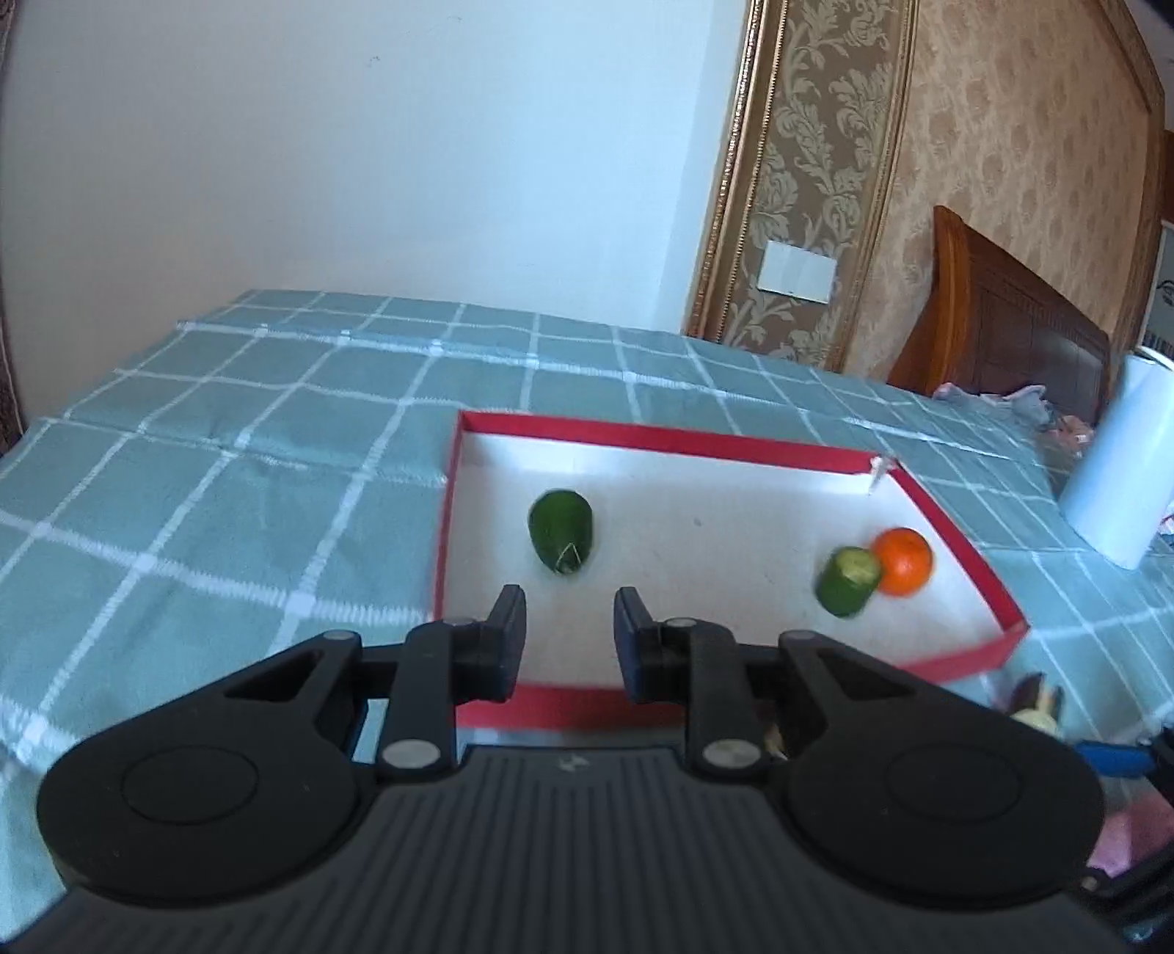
Input: If the arm carries something sideways from the orange at (902, 551) to the dark green fruit at (560, 514), which direction does it move across the picture, left or right?
1) right
2) left
Output: 2)
Input: Suppose someone mistakenly exchanged the positions of the dark green fruit at (560, 514) and the orange at (902, 551). Would the dark green fruit at (560, 514) end up on the left or right of the orange at (902, 551) from this camera's view?
1) right
2) left
Output: 1)
